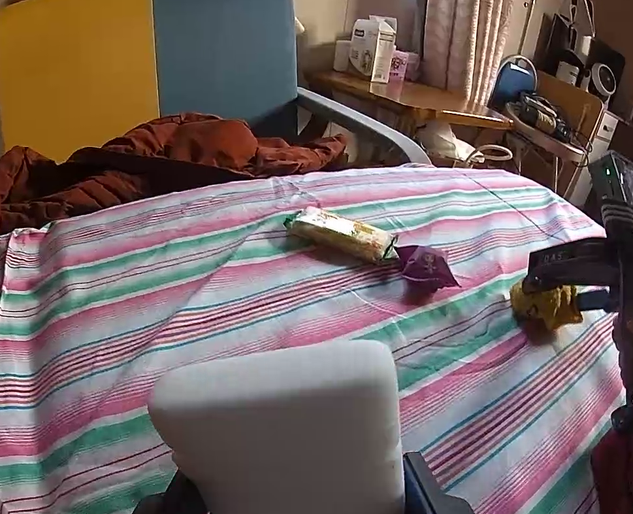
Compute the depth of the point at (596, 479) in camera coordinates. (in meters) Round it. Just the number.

0.21

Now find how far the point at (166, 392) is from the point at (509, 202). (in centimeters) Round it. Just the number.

65

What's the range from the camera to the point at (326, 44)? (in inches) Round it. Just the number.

53

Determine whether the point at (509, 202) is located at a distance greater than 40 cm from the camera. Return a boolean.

True

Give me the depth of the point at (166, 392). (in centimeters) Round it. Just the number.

8

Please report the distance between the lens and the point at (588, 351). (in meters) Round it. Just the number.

0.33

